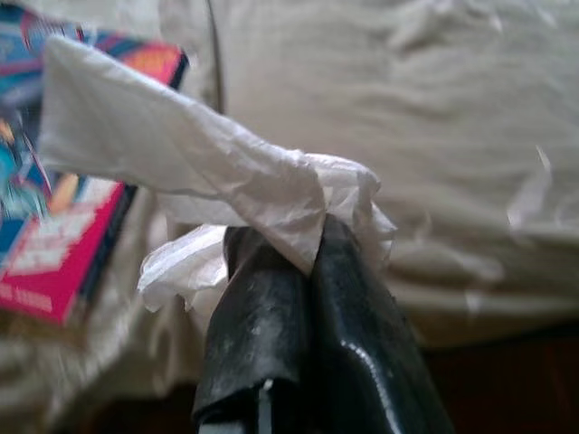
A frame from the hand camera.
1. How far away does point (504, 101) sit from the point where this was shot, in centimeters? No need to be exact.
I'd estimate 26 centimeters.
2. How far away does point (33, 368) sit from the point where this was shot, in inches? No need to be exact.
Approximately 8 inches.
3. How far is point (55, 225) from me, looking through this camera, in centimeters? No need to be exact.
20 centimeters from the camera.
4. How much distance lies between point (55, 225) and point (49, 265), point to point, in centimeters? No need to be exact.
Best guess: 2 centimeters.
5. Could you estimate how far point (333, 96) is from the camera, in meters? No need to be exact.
Close to 0.25 meters.
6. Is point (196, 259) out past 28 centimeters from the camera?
No
